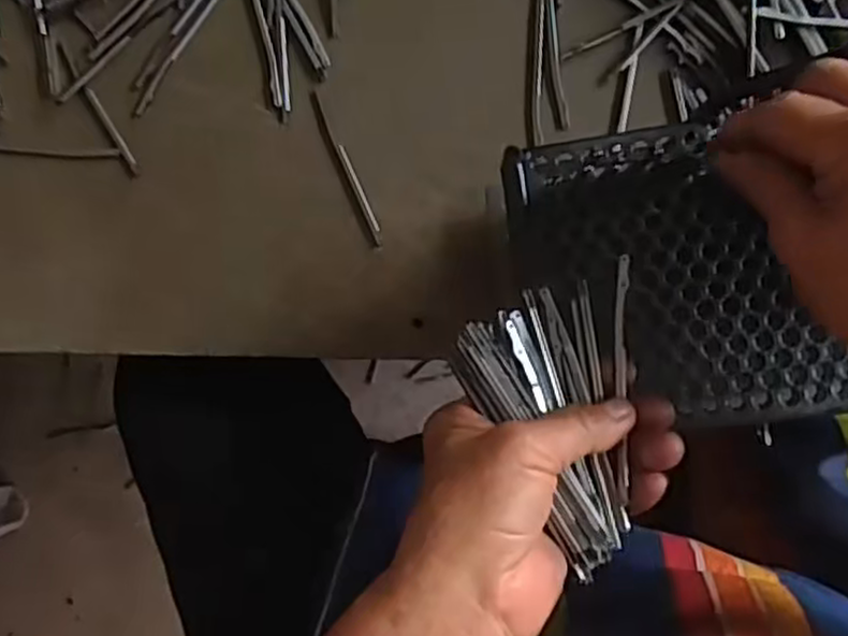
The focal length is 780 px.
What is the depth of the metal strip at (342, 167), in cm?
47.8
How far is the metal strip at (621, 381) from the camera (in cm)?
33.1
